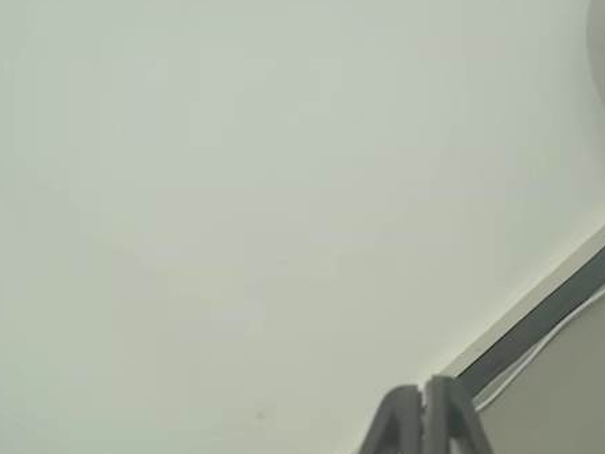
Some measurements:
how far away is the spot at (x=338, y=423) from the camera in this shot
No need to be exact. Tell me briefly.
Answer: Roughly 940 mm from the viewpoint.
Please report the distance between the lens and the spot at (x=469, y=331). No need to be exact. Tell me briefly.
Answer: Around 867 mm.
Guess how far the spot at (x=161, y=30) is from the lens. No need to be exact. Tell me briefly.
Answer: 701 mm.
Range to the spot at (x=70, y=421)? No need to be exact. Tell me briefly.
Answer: Around 927 mm.
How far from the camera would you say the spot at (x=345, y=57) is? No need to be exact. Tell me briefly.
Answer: About 710 mm from the camera.
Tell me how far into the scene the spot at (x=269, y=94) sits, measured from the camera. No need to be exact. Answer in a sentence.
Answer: It's 726 mm away.
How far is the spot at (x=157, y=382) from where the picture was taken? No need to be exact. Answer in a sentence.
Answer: The camera is 900 mm from the spot at (x=157, y=382).
